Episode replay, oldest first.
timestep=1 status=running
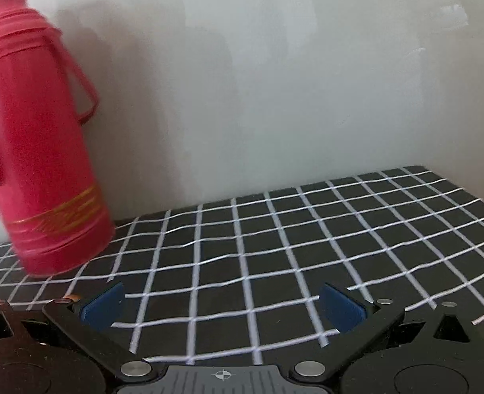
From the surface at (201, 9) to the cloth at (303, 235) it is 320mm.
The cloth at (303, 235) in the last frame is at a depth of 300mm.
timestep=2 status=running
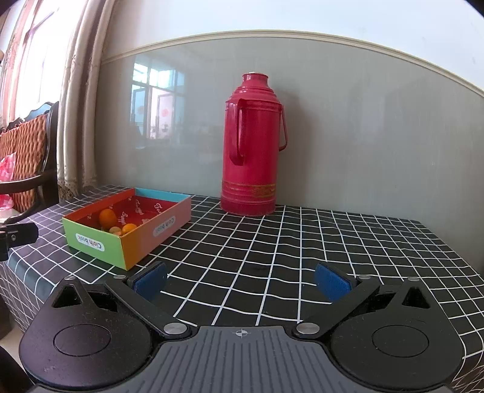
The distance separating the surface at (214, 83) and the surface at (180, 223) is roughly 455mm.
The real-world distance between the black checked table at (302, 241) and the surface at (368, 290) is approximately 370mm.
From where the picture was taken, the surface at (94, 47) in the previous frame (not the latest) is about 345mm away.
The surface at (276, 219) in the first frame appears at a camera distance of 340mm.
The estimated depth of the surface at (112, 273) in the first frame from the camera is 283mm.
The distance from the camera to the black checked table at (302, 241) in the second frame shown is 434mm.
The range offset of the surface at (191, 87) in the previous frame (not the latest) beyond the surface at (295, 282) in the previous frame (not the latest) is 148mm.
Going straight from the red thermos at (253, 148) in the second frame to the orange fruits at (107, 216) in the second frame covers 351mm.
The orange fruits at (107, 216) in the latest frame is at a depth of 402mm.
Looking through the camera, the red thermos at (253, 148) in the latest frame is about 510mm away.
